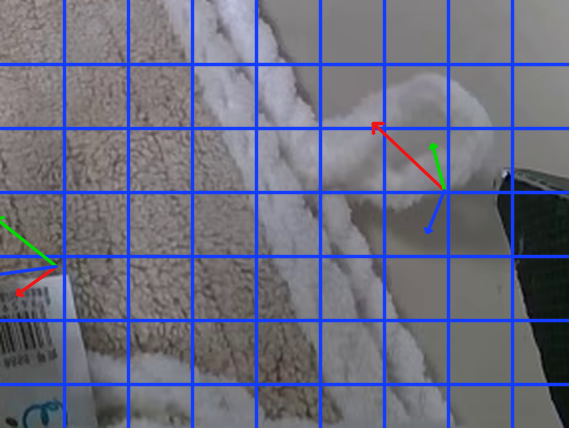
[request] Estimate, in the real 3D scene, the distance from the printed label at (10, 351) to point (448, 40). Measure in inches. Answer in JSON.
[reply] {"estimate_in": 4.3}
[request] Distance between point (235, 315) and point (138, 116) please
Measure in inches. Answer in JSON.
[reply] {"estimate_in": 1.6}
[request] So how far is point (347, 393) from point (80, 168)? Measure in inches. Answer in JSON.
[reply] {"estimate_in": 2.2}
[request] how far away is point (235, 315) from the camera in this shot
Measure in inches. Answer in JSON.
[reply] {"estimate_in": 4.8}
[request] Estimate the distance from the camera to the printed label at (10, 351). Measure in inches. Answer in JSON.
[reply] {"estimate_in": 4.1}
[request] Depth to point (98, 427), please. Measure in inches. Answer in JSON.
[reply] {"estimate_in": 4.1}
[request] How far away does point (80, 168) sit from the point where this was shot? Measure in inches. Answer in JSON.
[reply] {"estimate_in": 5.0}
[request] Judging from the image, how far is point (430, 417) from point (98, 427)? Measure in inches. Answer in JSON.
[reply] {"estimate_in": 1.8}
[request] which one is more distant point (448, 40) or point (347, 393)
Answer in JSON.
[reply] {"estimate": "point (448, 40)"}
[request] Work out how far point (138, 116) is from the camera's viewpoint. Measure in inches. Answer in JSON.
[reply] {"estimate_in": 5.3}
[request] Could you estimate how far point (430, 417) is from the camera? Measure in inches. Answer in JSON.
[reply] {"estimate_in": 4.5}
